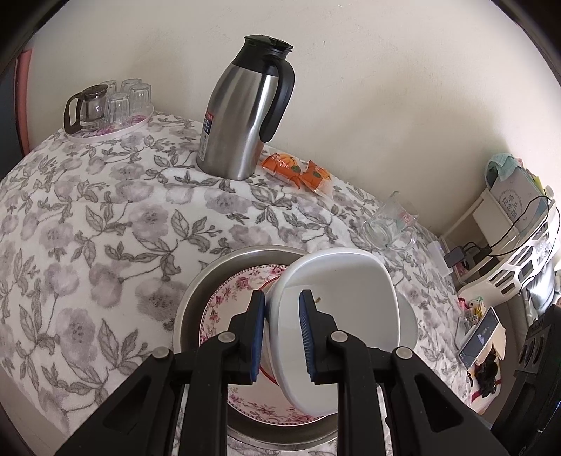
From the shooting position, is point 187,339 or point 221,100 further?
point 221,100

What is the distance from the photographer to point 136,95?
0.347m

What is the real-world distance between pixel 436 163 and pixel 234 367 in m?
0.720

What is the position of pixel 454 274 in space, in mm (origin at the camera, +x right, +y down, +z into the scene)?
(594, 111, 546)

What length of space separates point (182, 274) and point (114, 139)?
0.390 metres

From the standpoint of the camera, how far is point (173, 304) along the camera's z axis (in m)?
0.224

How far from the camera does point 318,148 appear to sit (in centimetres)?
54.9

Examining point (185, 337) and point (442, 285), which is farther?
point (442, 285)

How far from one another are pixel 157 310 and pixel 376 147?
61.5 centimetres

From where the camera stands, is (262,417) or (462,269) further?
(462,269)

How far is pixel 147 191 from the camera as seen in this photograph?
0.288 m

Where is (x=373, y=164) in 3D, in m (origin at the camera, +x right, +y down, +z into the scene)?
(0.271, -0.222, 0.555)

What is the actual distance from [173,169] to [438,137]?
68.4 centimetres

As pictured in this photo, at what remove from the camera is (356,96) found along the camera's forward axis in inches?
16.73

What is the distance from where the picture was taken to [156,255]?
0.251m

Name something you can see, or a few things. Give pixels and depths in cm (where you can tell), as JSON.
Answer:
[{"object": "steel thermos jug", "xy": [245, 112], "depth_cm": 30.0}, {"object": "teapot", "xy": [93, 106]}]

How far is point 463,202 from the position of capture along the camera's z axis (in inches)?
22.21

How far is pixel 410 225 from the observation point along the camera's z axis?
0.372 metres
